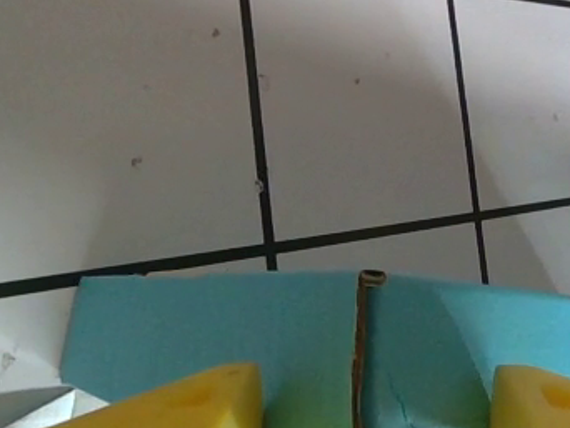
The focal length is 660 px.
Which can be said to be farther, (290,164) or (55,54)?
(290,164)

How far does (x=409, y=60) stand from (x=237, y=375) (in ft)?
0.642

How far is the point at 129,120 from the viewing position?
0.657ft

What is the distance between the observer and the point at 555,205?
11.80 inches

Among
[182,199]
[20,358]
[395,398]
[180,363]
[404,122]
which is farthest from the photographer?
[404,122]

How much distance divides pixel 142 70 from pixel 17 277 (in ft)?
0.223

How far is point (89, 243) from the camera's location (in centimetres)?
19.3

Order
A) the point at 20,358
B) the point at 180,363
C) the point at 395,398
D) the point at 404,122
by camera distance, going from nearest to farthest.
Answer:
the point at 395,398
the point at 180,363
the point at 20,358
the point at 404,122

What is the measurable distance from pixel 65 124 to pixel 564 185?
22.5 cm

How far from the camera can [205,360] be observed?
121 mm

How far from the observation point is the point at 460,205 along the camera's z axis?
0.268m

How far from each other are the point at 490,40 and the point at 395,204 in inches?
3.73

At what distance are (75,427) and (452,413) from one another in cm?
4.9

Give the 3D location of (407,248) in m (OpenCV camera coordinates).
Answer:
(0.047, 0.013, 0.252)

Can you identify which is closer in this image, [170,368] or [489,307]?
[489,307]

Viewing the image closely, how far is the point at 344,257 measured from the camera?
0.778 ft

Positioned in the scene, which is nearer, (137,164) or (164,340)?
(164,340)

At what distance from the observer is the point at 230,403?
81 mm

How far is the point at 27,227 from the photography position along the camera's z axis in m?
0.185

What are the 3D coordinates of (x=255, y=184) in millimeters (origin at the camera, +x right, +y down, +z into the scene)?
(-9, -10, 221)

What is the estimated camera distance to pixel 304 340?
9.7cm

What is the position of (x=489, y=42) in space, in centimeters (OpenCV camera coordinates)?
(9.1, -7.7, 28.3)

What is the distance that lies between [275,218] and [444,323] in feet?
0.432
